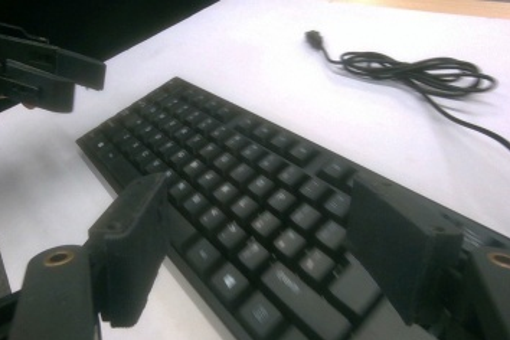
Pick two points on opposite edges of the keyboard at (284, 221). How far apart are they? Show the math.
True span ~ 12.7 cm
Endpoints: (199, 292), (356, 163)
Span in pixels = sqrt((356 - 199)**2 + (292 - 163)**2) = 203 px
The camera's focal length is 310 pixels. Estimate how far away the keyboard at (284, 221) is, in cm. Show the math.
Distance from the camera = focal length * true span / span in pixels = 310 * 12.7 / 203 = 19.4 cm
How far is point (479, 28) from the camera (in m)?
0.326
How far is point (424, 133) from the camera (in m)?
0.239
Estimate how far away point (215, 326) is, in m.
0.173
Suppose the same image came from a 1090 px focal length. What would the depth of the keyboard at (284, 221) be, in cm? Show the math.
Distance from the camera = focal length * true span / span in pixels = 1090 * 12.7 / 203 = 68.2 cm
